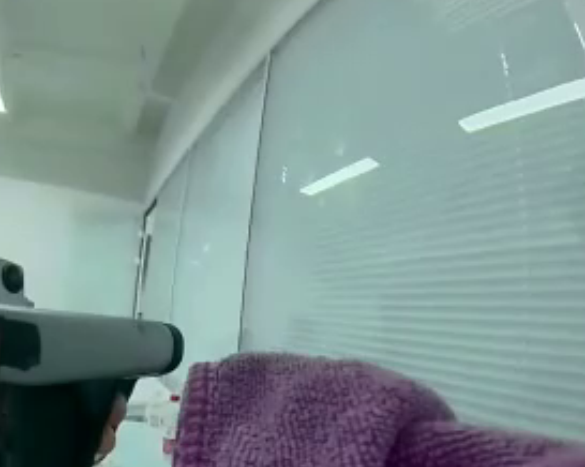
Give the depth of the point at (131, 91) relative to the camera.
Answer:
Approximately 3.30m
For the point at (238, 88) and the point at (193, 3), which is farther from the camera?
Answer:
The point at (193, 3)
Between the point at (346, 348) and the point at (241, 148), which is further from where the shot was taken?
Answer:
The point at (241, 148)
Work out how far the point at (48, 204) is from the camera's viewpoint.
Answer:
Approximately 3.36m
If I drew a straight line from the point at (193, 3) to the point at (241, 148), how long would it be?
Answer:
Approximately 1.73m
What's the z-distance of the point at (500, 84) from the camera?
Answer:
Approximately 0.54m
